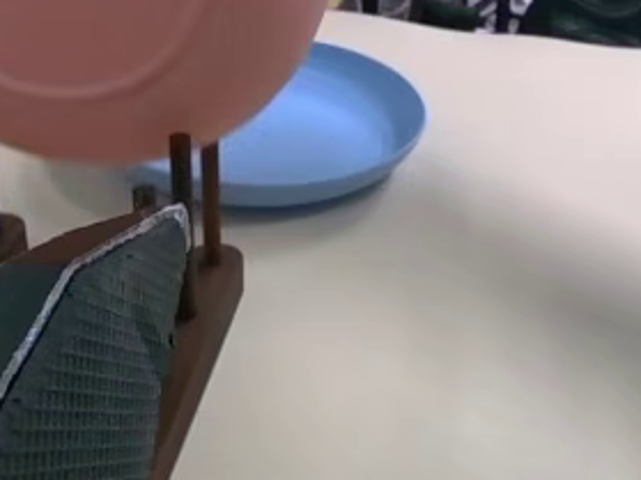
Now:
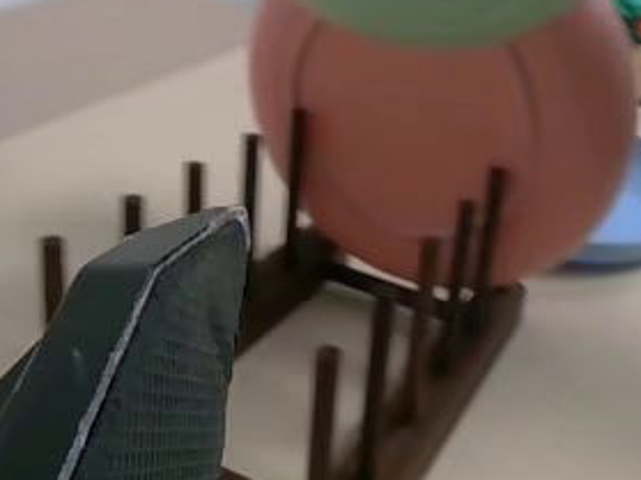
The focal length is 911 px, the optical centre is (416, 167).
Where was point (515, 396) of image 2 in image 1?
[249, 378]
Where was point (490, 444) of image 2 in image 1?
[228, 445]
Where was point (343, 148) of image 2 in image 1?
out of view
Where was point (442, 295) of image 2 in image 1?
hidden
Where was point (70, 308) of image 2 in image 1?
on the gripper
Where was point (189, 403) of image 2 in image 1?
on the gripper
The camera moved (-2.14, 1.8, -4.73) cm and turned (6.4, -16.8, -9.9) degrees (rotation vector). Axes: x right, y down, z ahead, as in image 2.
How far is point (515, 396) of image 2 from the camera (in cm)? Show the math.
In image 1: (249, 378)
Lens distortion: small
Without the rotation = (249, 378) rotated by (-6.4, 16.8, 9.9) degrees = (473, 475)
Shift in y = 475 − 396 = 79 px
Pixels from centre = 475 − 167 = 308 px
Depth = (focal length × move down − pixels from centre × move ahead) / shift = (911 × 1.8 − 308 × (-4.73)) / 79 = (1639.8 − (-1456.84)) / 79 = 3096.64 / 79 = 39.2 cm
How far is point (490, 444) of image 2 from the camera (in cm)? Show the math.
In image 1: (228, 445)
Lens distortion: small
Without the rotation = (228, 445) rotated by (-6.4, 16.8, 9.9) degrees = (440, 538)
Shift in y = 538 − 444 = 94 px
Pixels from centre = 538 − 167 = 371 px
Depth = (focal length × move down − pixels from centre × move ahead) / shift = (911 × 1.8 − 371 × (-4.73)) / 94 = (1639.8 − (-1754.83)) / 94 = 3394.63 / 94 = 36.1 cm
